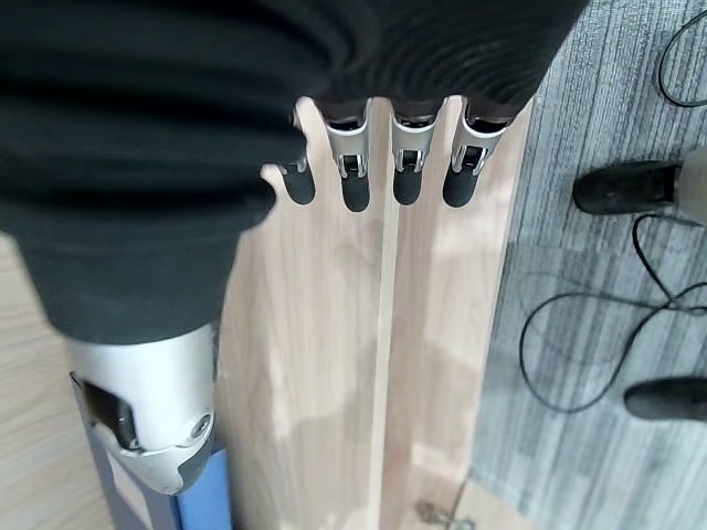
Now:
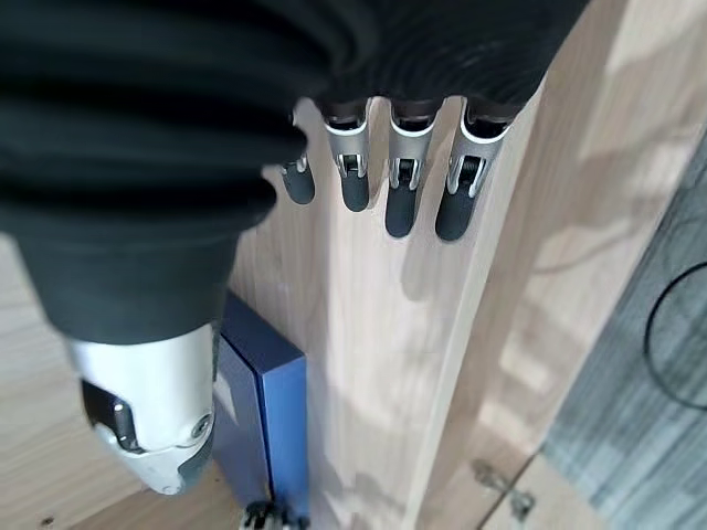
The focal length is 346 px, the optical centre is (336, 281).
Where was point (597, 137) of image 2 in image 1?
[446, 213]
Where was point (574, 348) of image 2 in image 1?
[471, 375]
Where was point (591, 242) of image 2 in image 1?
[461, 289]
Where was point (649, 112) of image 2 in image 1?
[476, 193]
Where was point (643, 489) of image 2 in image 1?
[552, 484]
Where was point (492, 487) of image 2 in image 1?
[437, 523]
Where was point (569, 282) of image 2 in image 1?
[454, 322]
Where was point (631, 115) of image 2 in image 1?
hidden
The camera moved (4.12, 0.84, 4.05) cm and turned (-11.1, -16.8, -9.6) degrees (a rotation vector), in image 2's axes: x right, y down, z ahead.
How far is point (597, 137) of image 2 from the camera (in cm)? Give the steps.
Match in image 1: (446, 213)
Lens distortion: small
Corrected for the turn = (446, 213) rotated by (11.1, 16.8, 9.6) degrees = (604, 156)
Shift in y = 156 − 137 = 19 px
Pixels from centre = 156 − 281 = -125 px
Depth = (focal length × move down − pixels from centre × move ahead) ÷ shift = (346 × 0.84 − (-125) × 4.05) ÷ 19 = (290.64 − (-506.25)) ÷ 19 = 796.89 ÷ 19 = 41.9 cm
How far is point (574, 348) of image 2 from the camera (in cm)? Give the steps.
Match in image 1: (471, 375)
Lens distortion: small
Corrected for the turn = (471, 375) rotated by (11.1, 16.8, 9.6) degrees = (582, 348)
Shift in x = 582 − 574 = 8 px, too small to triangulate
Estimated depth ≈ 51.3 cm
